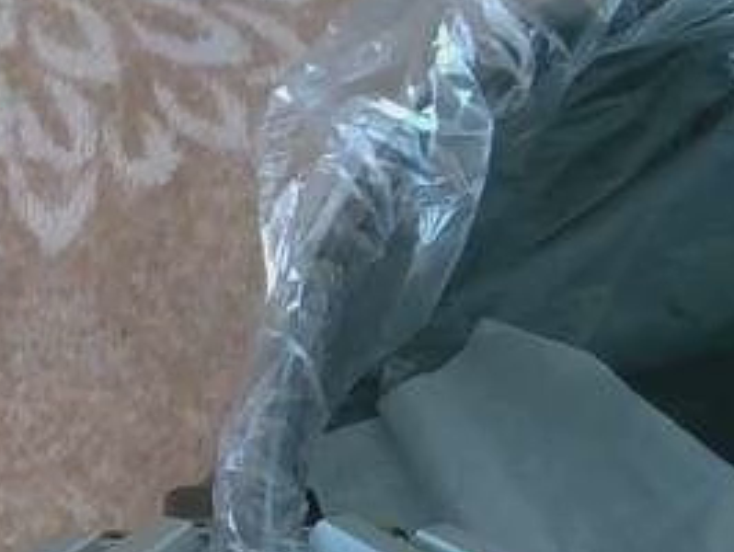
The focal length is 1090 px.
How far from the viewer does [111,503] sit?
43.4cm

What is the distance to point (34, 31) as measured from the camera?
1.675ft

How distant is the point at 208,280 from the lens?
486 millimetres

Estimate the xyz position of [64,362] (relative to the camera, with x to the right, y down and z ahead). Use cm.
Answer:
(-12.8, 3.7, 45.0)

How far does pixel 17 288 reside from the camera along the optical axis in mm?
457

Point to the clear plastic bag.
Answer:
[321,302]

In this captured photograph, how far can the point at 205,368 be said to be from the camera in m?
0.470

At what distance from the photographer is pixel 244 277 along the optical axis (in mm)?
493

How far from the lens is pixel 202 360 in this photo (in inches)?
18.52

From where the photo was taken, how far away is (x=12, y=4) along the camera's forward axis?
51.3 centimetres
